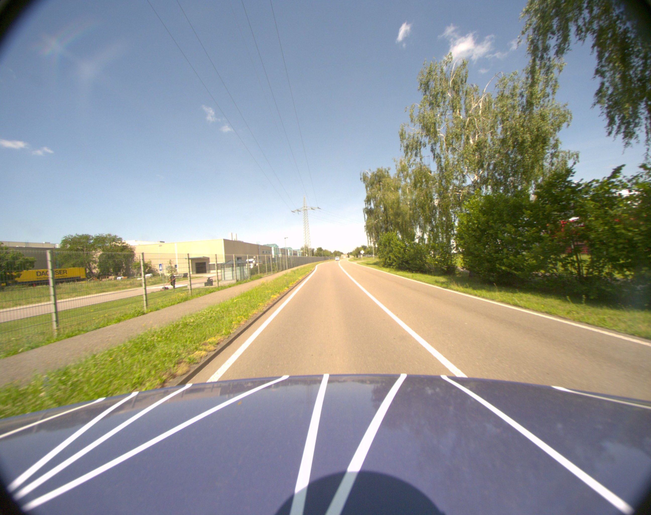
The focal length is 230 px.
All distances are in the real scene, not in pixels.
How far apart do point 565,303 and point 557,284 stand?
1.07 m

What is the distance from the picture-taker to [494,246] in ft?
32.2

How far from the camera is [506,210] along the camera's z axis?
9.91m

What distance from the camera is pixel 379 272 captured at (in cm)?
2151

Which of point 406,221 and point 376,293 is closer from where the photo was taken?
point 376,293

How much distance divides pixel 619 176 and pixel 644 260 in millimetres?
2560

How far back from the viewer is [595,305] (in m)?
6.60

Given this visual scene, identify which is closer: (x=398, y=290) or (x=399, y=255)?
(x=398, y=290)

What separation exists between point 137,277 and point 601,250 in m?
13.4

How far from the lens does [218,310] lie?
23.4 feet

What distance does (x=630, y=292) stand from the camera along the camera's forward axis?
5.97 meters

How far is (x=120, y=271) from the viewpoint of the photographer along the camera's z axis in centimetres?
703

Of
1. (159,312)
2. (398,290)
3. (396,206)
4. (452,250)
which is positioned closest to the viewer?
(159,312)

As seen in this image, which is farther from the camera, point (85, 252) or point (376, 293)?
point (85, 252)

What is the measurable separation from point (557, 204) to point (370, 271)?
53.4ft

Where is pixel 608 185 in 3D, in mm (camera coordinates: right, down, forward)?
(7495, -1972, 6075)

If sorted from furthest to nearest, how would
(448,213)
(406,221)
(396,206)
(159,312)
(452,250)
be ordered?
(396,206), (406,221), (452,250), (448,213), (159,312)

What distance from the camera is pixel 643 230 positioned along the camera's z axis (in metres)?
4.94

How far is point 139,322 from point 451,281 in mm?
13756

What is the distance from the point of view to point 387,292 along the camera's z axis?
10.2 metres

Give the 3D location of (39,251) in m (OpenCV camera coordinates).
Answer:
(-77.09, -2.33, 61.33)

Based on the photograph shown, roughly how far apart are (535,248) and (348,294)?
699 centimetres

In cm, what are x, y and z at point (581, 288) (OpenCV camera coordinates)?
(827, 93, 744)
